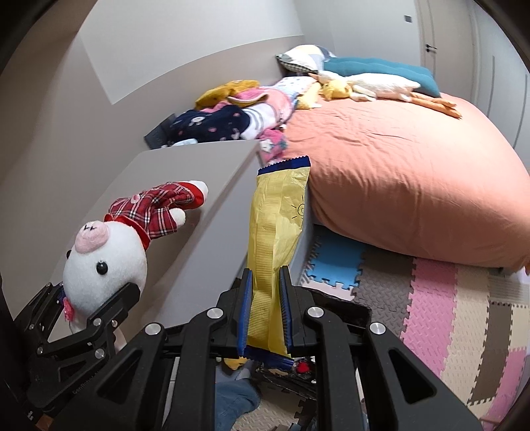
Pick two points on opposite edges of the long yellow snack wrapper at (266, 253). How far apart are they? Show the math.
Real span ≈ 3.0 cm
Edges: (247, 251), (293, 256)
Apparent span = √((293 - 247)² + (256 - 251)²) = 46 px
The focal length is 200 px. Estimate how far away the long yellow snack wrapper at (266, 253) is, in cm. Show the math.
Depth = focal length · real span / apparent span = 200 · 3.0 / 46 = 13.0 cm
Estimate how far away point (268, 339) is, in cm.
10.2
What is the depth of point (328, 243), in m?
1.041
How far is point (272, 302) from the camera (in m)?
0.111
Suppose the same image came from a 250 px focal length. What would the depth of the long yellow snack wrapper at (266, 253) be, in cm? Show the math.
Depth = focal length · real span / apparent span = 250 · 3.0 / 46 = 16.3 cm
